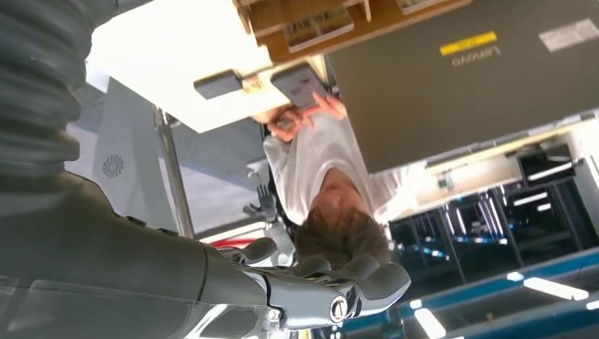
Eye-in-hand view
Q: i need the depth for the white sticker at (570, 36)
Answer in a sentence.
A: The white sticker at (570, 36) lies at roughly 399 mm from the camera.
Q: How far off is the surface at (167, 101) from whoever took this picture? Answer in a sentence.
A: In camera coordinates, the surface at (167, 101) has a depth of 572 mm.
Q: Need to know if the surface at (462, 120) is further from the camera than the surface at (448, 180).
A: no
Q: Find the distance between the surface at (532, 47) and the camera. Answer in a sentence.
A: The camera is separated from the surface at (532, 47) by 403 mm.
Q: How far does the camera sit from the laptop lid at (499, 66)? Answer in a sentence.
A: The camera is separated from the laptop lid at (499, 66) by 403 mm.
